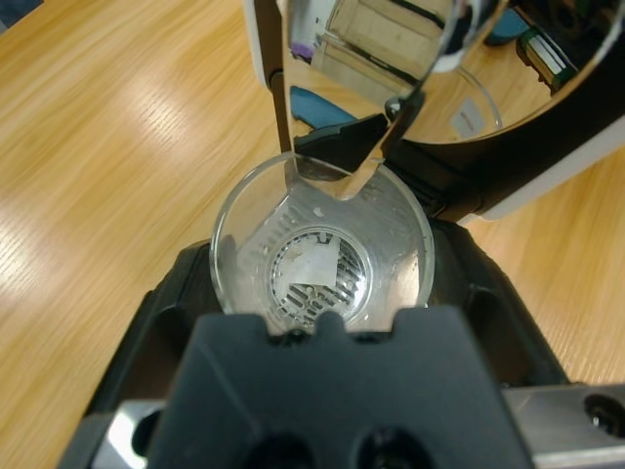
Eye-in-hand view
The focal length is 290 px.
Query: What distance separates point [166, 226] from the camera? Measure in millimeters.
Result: about 206mm
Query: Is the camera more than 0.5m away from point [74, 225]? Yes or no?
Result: no
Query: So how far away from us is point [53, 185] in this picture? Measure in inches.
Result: about 8.2in
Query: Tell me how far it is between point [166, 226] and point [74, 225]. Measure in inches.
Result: about 2.5in
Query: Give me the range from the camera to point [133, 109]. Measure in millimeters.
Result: about 230mm
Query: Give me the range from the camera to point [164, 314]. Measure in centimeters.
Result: about 7.8cm
